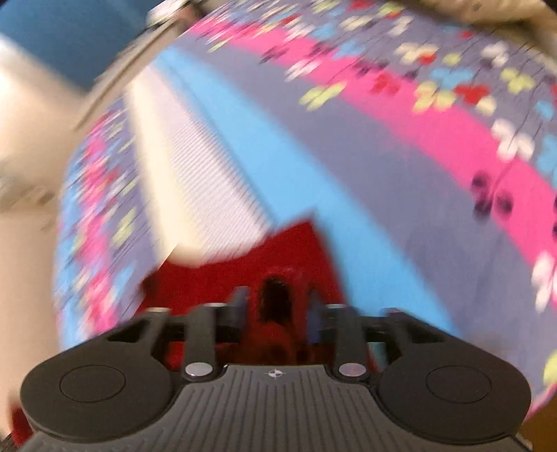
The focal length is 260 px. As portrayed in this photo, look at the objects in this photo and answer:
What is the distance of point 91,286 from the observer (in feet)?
1.81

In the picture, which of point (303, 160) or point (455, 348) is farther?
point (303, 160)

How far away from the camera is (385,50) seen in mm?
391

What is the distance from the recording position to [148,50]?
1303mm

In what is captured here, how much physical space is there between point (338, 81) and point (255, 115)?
17.2 cm

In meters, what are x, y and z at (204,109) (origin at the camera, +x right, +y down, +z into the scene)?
(-0.171, -0.296, 0.560)

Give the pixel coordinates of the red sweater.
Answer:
(244,278)

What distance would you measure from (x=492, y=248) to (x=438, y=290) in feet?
0.27

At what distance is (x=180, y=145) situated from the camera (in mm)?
546

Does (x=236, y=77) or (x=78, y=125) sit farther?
(x=78, y=125)

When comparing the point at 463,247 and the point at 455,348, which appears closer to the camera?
the point at 455,348

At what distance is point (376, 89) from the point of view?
367mm

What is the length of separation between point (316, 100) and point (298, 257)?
29.2 centimetres

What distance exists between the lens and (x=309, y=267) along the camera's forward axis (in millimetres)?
292

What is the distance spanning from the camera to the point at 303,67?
18.43 inches

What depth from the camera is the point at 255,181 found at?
1.316ft

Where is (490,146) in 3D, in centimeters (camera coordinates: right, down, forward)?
(29.0, -11.7, 24.9)

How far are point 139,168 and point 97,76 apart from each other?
203.5 cm
